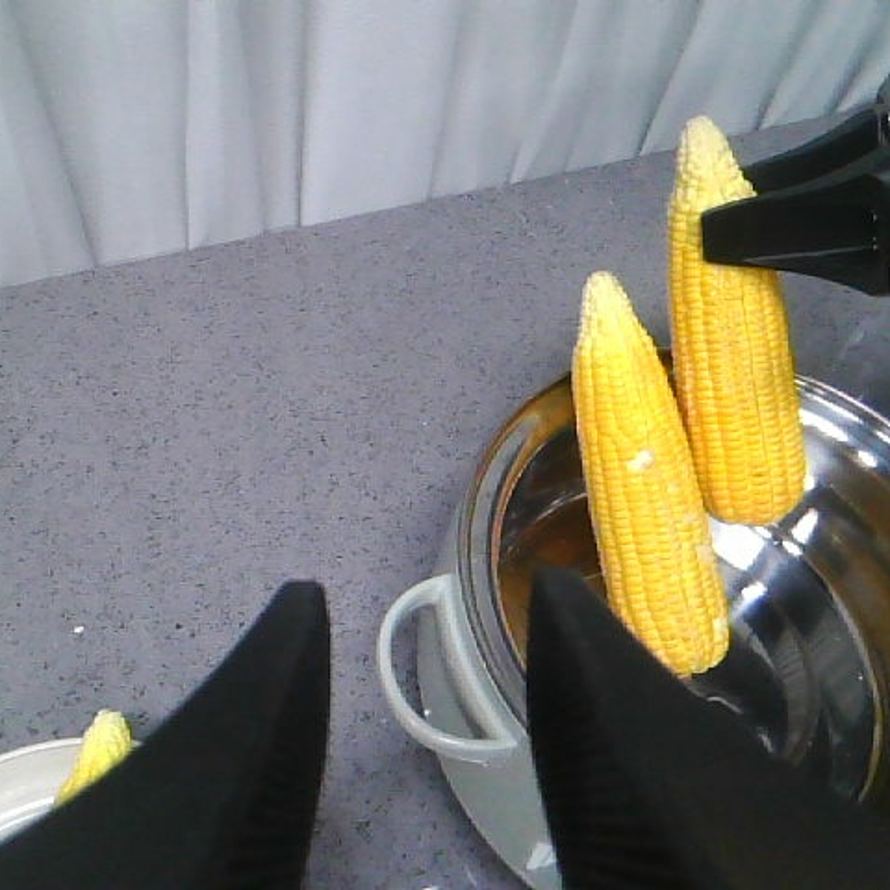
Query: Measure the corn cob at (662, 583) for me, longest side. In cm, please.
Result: Approximately 17.9 cm
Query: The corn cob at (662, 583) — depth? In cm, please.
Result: Approximately 39.6 cm
